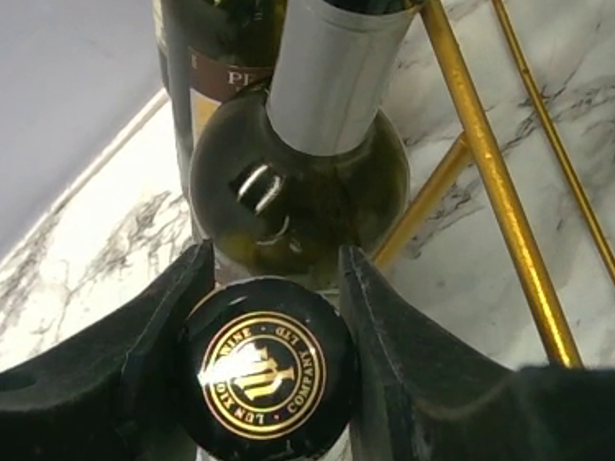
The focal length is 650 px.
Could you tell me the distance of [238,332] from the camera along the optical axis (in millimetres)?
112

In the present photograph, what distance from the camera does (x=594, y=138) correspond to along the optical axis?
311mm

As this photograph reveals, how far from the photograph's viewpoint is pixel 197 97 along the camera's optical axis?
0.897ft

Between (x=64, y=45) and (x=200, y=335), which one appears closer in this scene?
(x=200, y=335)

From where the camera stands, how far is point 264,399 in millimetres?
109

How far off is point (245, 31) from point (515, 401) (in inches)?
8.47

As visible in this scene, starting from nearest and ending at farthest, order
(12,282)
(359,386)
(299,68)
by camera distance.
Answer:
(359,386) → (299,68) → (12,282)

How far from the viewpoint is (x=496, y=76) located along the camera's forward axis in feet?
1.14

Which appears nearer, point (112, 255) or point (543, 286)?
point (543, 286)

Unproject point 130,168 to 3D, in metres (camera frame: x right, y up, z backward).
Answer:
(-0.143, 0.051, -0.516)

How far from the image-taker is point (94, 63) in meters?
0.47

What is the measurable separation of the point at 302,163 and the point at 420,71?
0.22m

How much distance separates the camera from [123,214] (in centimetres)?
50.8

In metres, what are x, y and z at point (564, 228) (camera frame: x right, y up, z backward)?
(0.125, 0.001, -0.312)

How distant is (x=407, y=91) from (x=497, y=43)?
5.8cm

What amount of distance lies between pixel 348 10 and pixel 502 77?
9.62 inches

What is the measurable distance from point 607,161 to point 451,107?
9.1 cm

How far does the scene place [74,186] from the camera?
55.5 centimetres

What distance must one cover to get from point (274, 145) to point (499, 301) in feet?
0.62

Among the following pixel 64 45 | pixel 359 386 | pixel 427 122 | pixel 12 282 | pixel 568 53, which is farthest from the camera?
pixel 12 282

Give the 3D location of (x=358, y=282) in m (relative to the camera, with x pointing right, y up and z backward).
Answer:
(0.009, -0.010, -0.121)

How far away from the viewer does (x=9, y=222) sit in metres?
0.57

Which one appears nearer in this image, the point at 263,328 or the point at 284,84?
the point at 263,328
